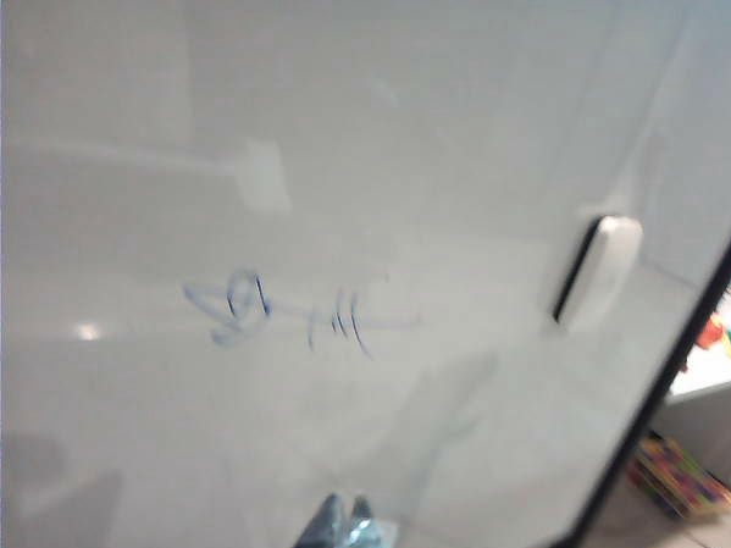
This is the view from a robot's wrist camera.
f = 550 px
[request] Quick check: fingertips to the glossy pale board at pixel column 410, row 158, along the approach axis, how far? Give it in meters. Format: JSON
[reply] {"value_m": 0.332}
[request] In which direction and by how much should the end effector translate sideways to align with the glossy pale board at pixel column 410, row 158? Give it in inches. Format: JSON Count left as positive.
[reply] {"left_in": -0.5}
